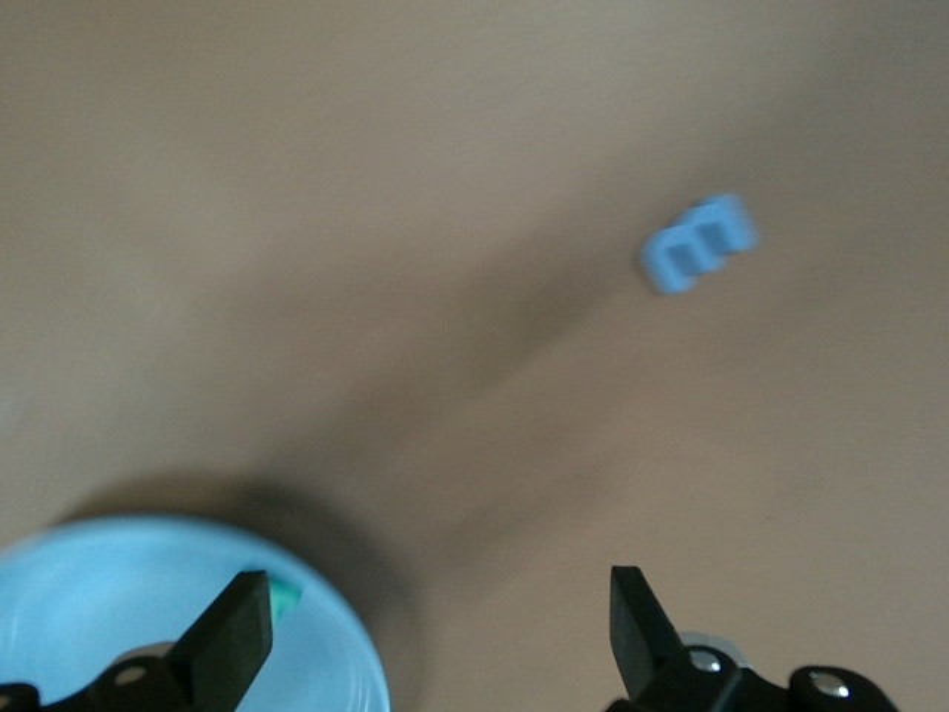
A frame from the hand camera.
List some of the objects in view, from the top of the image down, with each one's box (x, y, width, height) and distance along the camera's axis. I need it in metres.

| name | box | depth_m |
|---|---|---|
| blue plastic letter | [641, 194, 117, 101] | 0.216 |
| blue bowl | [0, 516, 390, 196] | 0.254 |

